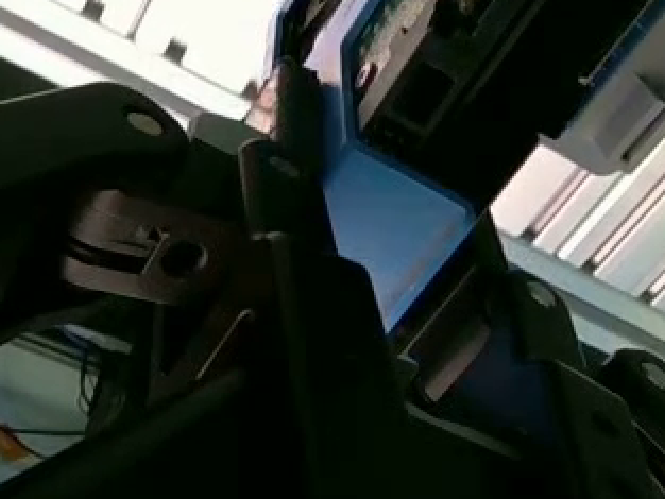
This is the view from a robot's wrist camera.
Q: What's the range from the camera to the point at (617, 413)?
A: 10.4 centimetres
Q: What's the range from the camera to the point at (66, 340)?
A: 132.9 centimetres
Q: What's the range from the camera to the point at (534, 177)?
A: 41.3 centimetres
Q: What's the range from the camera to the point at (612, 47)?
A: 12.1 centimetres
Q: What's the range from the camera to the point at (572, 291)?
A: 45.1 centimetres
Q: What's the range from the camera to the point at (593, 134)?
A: 38.5 centimetres
